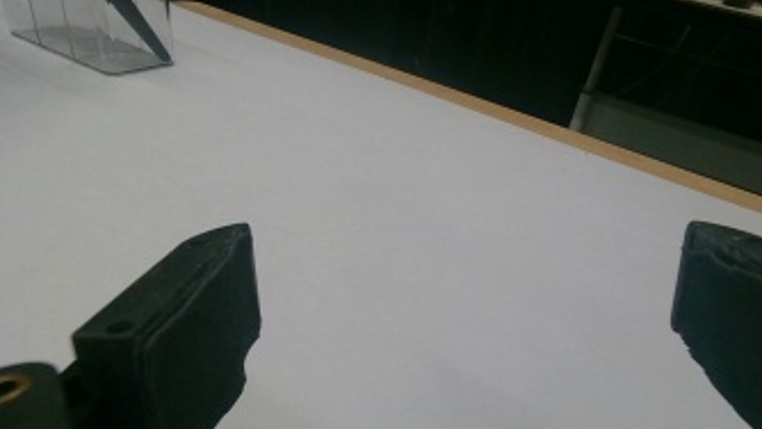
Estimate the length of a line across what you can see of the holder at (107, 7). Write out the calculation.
True size ≈ 13.6 cm
Edges: (3, 7), (169, 7)
Size in pixels = 169 - 3 = 166 px
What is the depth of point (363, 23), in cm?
157.7
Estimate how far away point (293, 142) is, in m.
0.333
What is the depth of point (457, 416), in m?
0.175
